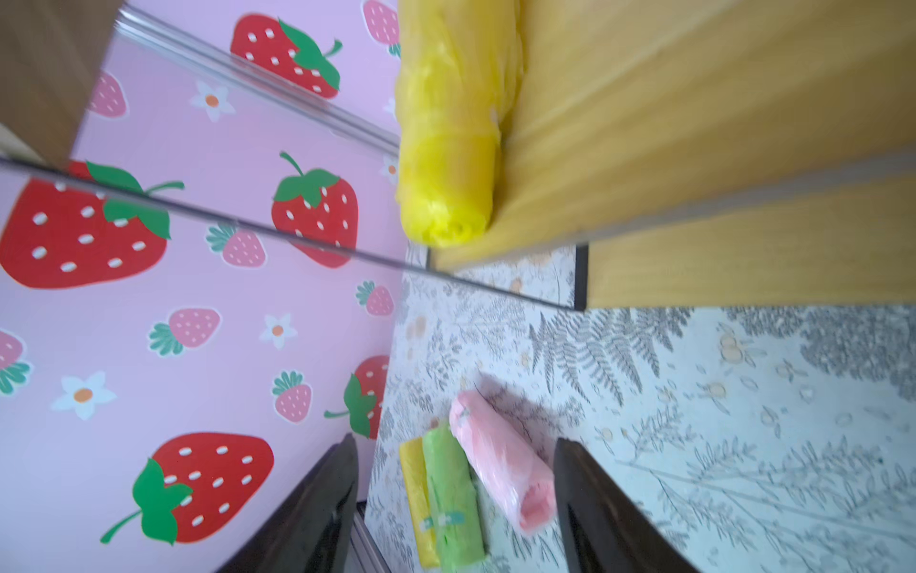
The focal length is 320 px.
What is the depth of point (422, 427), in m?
0.505
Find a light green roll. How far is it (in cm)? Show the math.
Pixel: (453, 494)
Edges: (429, 501), (476, 493)
Span in pixels = sqrt((476 - 429)^2 + (501 - 493)^2) = 48 px
Actual span: about 5.5 cm
Distance from the camera = focal length * actual span / span in pixels = 320 * 5.5 / 48 = 36.7 cm
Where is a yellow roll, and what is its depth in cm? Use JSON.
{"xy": [459, 76], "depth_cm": 13.6}
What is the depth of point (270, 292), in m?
0.599
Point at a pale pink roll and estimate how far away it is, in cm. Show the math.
Pixel: (516, 478)
Edges: (479, 476), (526, 441)
Span in pixels = sqrt((526 - 479)^2 + (476 - 441)^2) = 59 px
Actual span: about 5.4 cm
Distance from the camera = focal length * actual span / span in pixels = 320 * 5.4 / 59 = 29.3 cm
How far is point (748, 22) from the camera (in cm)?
8.4
